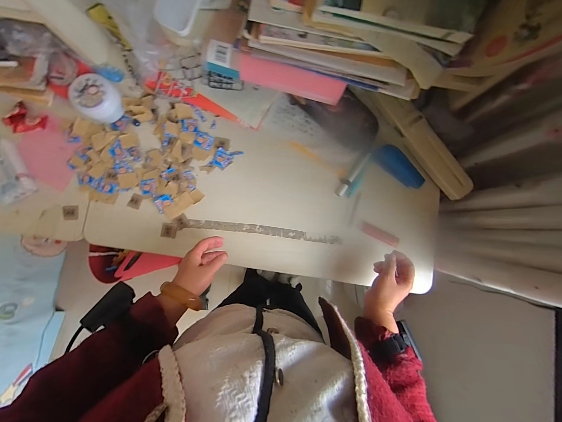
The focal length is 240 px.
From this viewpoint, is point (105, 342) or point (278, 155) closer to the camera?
point (105, 342)

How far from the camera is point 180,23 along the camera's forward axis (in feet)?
0.97

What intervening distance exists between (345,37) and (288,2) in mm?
101

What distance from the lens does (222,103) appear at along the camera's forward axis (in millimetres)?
547

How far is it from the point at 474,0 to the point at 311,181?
0.38 metres

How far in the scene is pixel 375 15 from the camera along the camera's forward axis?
13.38 inches

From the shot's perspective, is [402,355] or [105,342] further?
[402,355]

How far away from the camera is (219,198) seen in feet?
1.80

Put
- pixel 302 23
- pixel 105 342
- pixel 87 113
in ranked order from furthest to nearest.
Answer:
pixel 87 113
pixel 302 23
pixel 105 342

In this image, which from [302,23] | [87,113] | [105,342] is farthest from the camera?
[87,113]

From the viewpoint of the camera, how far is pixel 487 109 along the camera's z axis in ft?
1.70

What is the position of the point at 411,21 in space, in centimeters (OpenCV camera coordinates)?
(18.5, -26.9, 33.7)

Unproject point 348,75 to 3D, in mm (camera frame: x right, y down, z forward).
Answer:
(113, -226, 396)

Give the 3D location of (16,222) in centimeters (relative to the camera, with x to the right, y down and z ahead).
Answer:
(-58.8, 2.6, 52.7)

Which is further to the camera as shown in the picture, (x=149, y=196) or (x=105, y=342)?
(x=149, y=196)

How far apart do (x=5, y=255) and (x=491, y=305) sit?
4.830ft

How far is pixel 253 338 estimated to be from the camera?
241 mm

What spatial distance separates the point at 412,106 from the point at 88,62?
2.380 ft

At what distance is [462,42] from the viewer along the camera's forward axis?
0.36 meters

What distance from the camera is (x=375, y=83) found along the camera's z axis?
0.40m

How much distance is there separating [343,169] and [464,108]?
317 millimetres

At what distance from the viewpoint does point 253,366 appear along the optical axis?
20.2cm

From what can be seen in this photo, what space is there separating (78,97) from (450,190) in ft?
2.70
